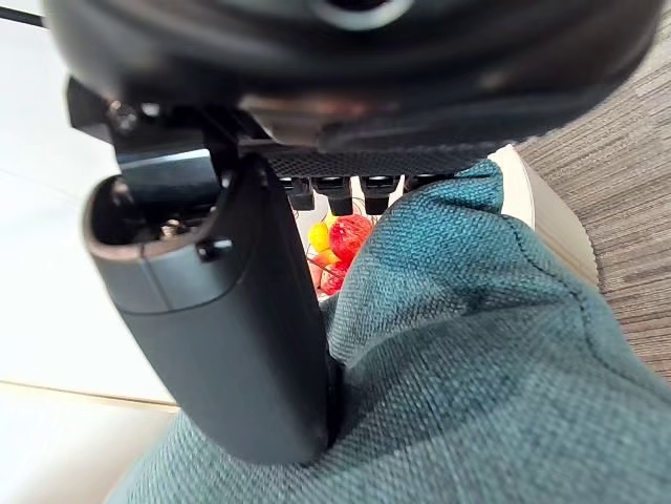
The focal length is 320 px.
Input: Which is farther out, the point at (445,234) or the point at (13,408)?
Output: The point at (13,408)
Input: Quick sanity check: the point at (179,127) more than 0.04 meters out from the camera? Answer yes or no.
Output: Yes
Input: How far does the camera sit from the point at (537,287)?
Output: About 0.075 meters
